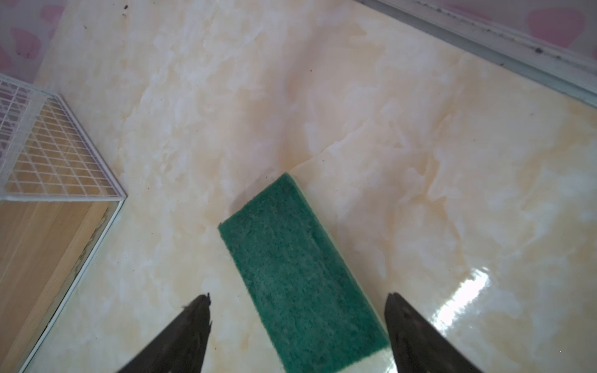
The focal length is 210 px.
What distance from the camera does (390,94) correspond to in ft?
0.475

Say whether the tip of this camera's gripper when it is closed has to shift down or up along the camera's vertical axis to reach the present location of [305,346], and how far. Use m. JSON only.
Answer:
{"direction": "down", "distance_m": 0.045}

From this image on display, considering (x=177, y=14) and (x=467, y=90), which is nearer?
(x=467, y=90)

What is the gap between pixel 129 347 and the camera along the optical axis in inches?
8.25

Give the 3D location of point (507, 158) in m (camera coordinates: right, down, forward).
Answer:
(0.122, -0.016, 0.122)

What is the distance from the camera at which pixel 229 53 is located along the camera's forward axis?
19.3 centimetres

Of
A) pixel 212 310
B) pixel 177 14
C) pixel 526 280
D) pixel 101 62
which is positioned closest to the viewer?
pixel 526 280

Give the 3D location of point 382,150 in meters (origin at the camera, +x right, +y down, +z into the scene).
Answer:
(0.059, -0.024, 0.144)

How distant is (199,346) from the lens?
0.275ft

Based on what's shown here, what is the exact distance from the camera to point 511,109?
123 mm

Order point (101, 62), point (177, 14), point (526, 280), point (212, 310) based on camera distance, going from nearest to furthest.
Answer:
point (526, 280)
point (212, 310)
point (177, 14)
point (101, 62)

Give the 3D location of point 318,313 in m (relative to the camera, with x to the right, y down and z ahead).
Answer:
(0.014, 0.075, 0.132)

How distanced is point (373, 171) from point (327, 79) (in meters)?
0.076

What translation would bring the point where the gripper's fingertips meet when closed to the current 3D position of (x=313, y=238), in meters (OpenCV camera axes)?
(0.012, -0.019, 0.042)

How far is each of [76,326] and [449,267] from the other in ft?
1.243

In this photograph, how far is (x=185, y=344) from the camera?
74mm

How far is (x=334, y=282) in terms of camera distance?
130 millimetres

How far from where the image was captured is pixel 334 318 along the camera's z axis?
0.423 feet

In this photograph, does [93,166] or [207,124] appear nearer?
[207,124]

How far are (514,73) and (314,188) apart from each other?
0.449 feet

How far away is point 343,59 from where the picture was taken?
0.157m

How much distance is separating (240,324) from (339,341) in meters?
0.086

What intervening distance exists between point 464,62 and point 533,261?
0.116 meters

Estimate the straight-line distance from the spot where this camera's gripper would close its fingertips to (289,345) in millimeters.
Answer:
64

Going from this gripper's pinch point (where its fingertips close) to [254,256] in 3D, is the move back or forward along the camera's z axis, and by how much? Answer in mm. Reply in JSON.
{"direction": "forward", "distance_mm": 56}

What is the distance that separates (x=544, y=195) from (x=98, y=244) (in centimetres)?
38.1

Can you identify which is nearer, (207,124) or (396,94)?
(396,94)
